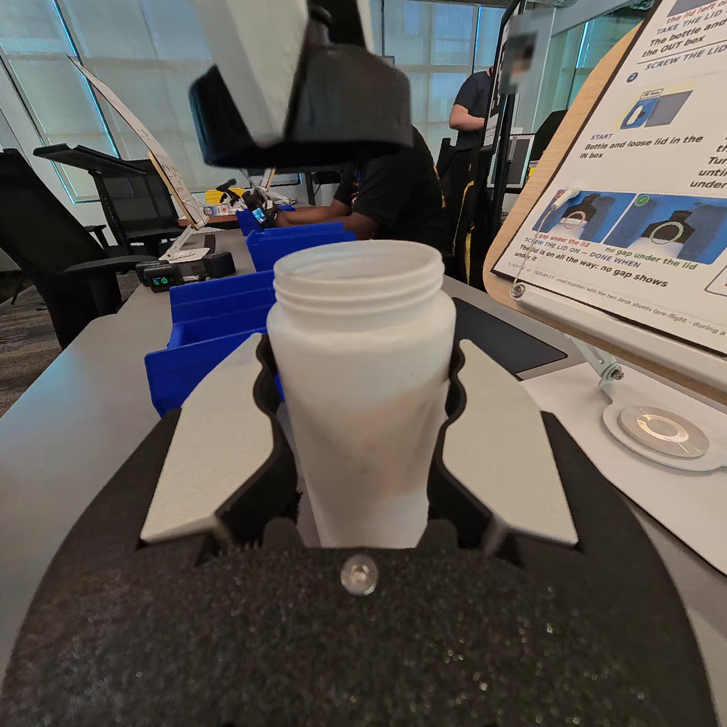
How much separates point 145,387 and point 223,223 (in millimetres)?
1651

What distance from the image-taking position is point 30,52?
3.33 metres

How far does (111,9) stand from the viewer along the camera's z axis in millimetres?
3371

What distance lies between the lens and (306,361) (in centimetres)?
9.6

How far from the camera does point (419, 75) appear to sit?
4575 mm

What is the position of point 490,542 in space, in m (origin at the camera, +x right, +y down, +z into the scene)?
(0.026, 0.037, 0.063)

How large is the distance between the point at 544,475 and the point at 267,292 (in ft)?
1.56

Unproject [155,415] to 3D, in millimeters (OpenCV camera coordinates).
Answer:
(-242, 60, 354)

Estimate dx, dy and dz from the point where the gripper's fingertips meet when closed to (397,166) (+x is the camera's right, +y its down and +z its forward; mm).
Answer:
(116, -663, 899)

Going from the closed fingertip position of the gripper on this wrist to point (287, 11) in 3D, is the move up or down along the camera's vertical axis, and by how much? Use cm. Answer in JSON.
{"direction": "up", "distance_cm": 5.5}

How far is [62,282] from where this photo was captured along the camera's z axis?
93.3 centimetres

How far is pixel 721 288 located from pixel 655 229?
0.06 meters

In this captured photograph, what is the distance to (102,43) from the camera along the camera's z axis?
136.67 inches

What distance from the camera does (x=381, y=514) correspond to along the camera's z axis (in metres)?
0.13

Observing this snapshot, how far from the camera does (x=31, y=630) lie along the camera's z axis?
46 millimetres

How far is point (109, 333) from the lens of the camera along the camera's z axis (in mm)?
568

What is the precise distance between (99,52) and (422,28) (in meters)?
4.12

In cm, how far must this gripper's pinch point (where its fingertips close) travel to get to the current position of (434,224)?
122.4

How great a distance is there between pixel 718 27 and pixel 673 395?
0.30 meters

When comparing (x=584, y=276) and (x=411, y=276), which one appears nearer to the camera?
(x=411, y=276)

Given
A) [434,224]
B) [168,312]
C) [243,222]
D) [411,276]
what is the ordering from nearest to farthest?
[411,276]
[168,312]
[434,224]
[243,222]

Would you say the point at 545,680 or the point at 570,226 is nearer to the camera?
the point at 545,680

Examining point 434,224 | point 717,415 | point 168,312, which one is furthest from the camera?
point 434,224

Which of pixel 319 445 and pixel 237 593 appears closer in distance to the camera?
pixel 237 593

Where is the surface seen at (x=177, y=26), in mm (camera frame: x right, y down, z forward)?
(-2186, -3964, 3589)

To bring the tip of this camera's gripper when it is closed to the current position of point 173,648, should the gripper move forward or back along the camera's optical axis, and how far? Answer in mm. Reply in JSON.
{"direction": "back", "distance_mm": 102}

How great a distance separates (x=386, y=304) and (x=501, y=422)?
1.79 inches
